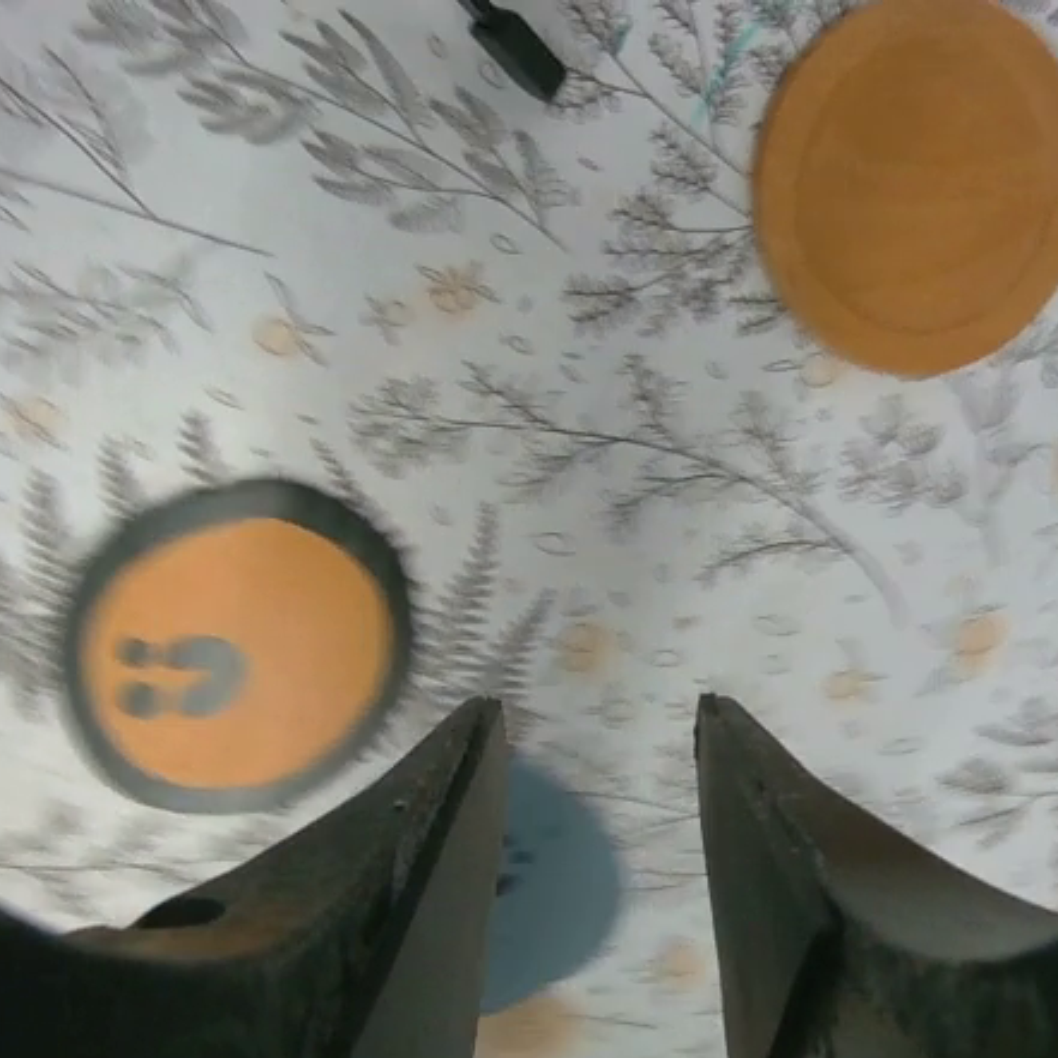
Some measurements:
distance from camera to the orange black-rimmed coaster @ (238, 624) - 10.0 inches
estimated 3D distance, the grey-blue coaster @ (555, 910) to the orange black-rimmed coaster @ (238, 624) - 4.7 inches
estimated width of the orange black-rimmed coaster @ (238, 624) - 3.3 inches
